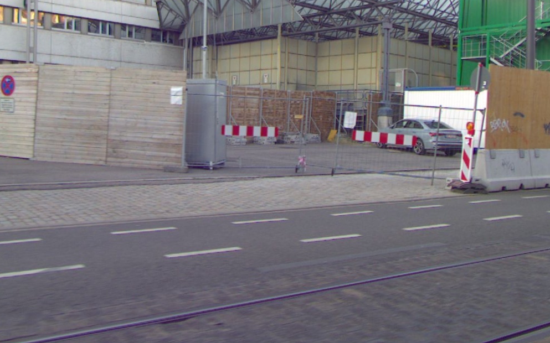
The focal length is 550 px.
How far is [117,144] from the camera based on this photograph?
13.8m

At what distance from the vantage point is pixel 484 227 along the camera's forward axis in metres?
8.79

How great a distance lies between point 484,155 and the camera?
14.5 metres

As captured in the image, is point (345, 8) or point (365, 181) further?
point (345, 8)

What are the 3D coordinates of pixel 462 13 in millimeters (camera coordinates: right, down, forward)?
(10088, -8383, 31131)

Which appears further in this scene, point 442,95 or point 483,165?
point 442,95

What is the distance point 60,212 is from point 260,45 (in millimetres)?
27743

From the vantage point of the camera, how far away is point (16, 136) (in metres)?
13.8

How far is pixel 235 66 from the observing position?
3608cm

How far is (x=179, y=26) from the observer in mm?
38127

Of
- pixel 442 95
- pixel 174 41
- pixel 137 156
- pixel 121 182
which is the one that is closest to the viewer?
pixel 121 182

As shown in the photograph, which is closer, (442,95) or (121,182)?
(121,182)

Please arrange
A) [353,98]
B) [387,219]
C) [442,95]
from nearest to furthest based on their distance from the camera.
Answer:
1. [387,219]
2. [442,95]
3. [353,98]

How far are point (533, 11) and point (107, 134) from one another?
77.2 ft

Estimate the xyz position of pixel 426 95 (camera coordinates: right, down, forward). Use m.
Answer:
(7.09, -3.55, 27.21)

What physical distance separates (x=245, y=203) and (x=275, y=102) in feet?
55.2

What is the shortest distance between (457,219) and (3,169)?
929 centimetres

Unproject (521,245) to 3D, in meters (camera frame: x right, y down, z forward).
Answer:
(3.06, 0.87, 7.56)

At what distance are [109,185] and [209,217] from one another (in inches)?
131

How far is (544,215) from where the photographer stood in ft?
33.5

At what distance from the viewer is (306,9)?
111 ft

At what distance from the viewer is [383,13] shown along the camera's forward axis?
115 feet

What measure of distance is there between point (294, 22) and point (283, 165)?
1848cm
